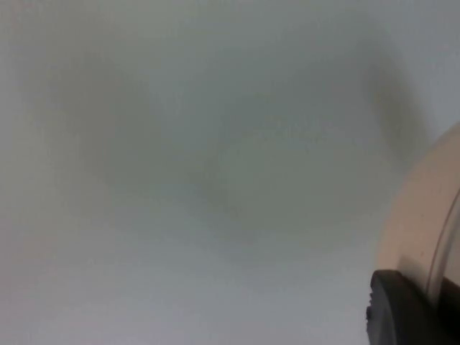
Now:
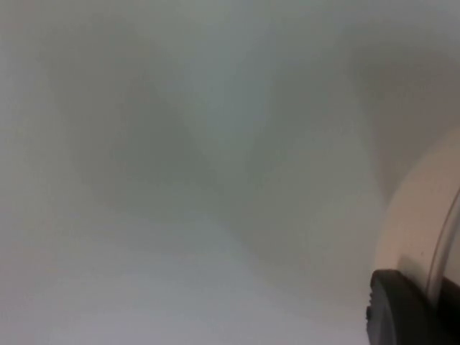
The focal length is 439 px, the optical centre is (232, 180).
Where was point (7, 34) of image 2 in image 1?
[56, 60]
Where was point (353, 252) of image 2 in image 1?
[325, 232]
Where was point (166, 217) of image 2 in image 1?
[178, 204]
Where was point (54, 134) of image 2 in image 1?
[91, 138]
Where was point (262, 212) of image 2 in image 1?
[254, 200]
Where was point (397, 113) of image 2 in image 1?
[358, 124]
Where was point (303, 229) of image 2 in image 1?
[286, 214]
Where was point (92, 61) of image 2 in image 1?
[122, 82]
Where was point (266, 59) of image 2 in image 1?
[257, 81]
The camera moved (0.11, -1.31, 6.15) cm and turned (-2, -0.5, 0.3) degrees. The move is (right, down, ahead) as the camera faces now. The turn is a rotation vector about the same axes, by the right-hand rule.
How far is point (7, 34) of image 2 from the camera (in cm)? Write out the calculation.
Match in image 1: (56, 60)
Lens distortion: small
With the camera's turn undone = (56, 60) rotated by (2, 0.5, -0.3) degrees = (58, 45)
Shift in x = 58 − 7 = 51 px
Pixels from centre = 58 − 232 = -174 px
Depth = (focal length × move right − pixels from centre × move ahead) ÷ shift = (439 × 0.11 − (-174) × 6.15) ÷ 51 = (48.29 − (-1070.1)) ÷ 51 = 1118.39 ÷ 51 = 21.9 cm
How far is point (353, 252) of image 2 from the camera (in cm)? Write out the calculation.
Match in image 1: (325, 232)
Lens distortion: small
With the camera's turn undone = (325, 232) rotated by (2, 0.5, -0.3) degrees = (329, 216)
Shift in y = 216 − 252 = -36 px
Pixels from centre = 216 − 180 = 36 px
Depth = (focal length × move down − pixels from centre × move ahead) ÷ shift = (439 × (-1.31) − 36 × 6.15) ÷ (-36) = (-575.09 − 221.4) ÷ (-36) = -796.49 ÷ (-36) = 22.1 cm
